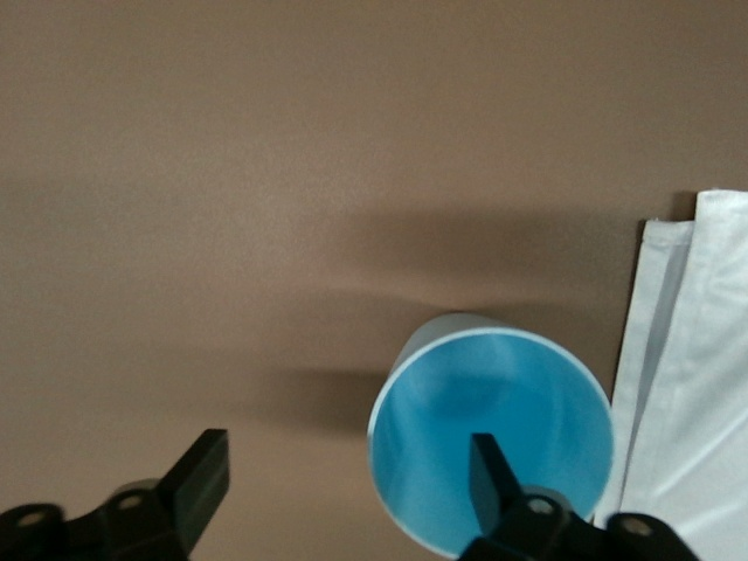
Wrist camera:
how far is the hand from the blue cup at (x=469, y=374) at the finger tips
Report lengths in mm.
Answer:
81 mm.
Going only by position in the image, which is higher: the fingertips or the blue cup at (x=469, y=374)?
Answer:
The blue cup at (x=469, y=374).
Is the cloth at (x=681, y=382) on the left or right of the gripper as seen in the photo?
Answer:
Right.
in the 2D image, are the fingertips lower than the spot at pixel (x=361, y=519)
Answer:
No.
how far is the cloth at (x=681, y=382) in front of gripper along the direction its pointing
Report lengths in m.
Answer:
0.051 m.
